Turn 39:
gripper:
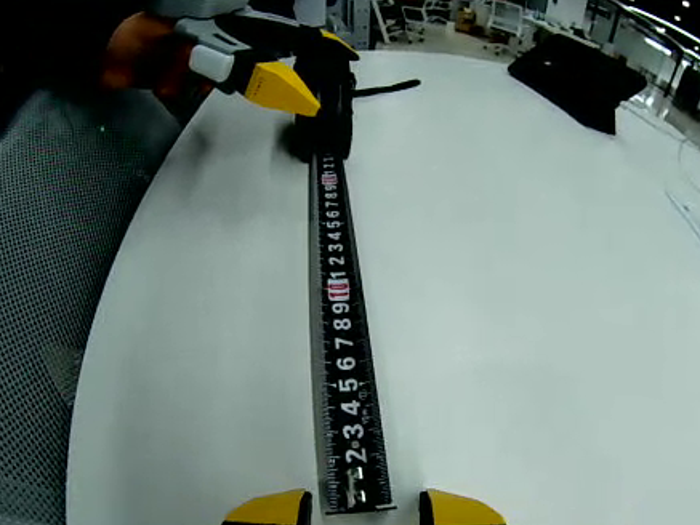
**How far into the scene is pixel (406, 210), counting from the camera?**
Approximately 22.5 cm.

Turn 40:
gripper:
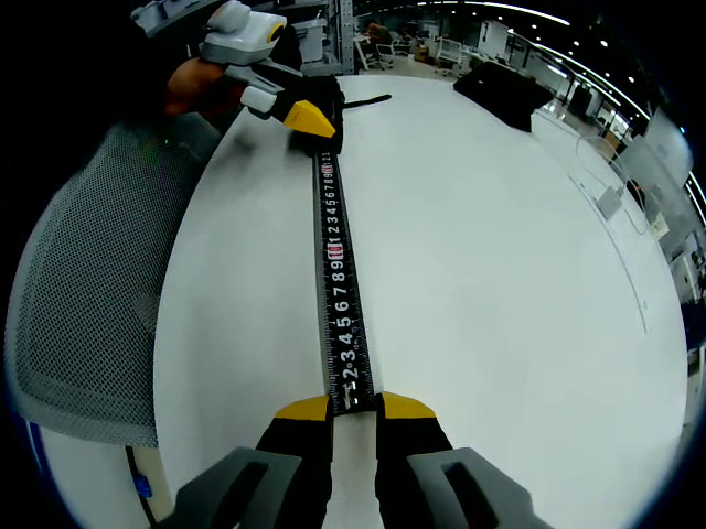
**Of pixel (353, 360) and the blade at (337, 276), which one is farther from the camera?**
The blade at (337, 276).

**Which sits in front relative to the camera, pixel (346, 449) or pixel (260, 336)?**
Pixel (346, 449).

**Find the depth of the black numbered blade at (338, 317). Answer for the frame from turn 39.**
Approximately 15.7 cm.

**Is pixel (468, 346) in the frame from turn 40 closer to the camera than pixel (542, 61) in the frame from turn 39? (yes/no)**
Yes.

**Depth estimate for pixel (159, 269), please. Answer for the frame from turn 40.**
Approximately 18.0 cm.

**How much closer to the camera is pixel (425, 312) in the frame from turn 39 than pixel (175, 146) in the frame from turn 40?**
4.1 cm.

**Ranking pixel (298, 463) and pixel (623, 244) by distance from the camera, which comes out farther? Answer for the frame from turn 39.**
Pixel (623, 244).

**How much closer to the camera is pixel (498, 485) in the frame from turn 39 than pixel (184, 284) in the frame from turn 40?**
4.7 cm.

